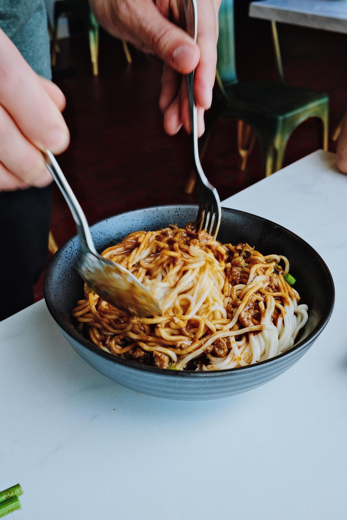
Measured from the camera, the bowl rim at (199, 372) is 45.1 cm away.
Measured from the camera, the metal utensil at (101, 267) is 50.2 cm away.
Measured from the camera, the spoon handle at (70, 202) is 47.5 cm away.
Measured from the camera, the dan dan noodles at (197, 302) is 57.8 cm away.
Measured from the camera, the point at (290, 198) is 76.9 cm away.
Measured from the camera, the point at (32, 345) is 56.4 cm away.
